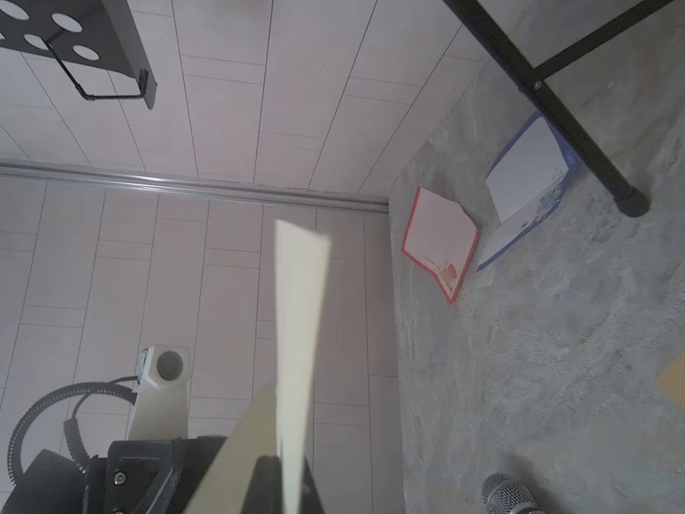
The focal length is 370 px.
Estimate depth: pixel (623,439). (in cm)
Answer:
~37.0 centimetres
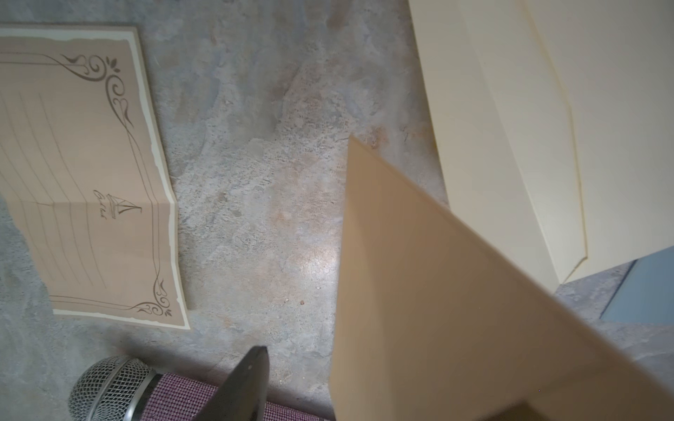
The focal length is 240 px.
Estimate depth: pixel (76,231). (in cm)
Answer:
~16.5 centimetres
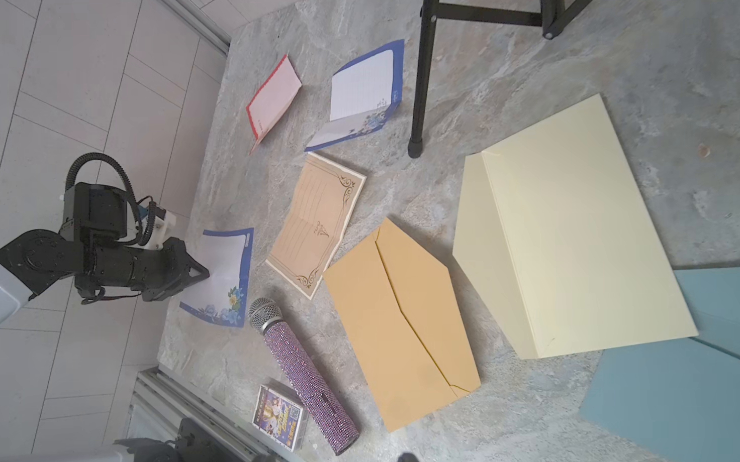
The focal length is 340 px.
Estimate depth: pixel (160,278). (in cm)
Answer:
~50.9 centimetres
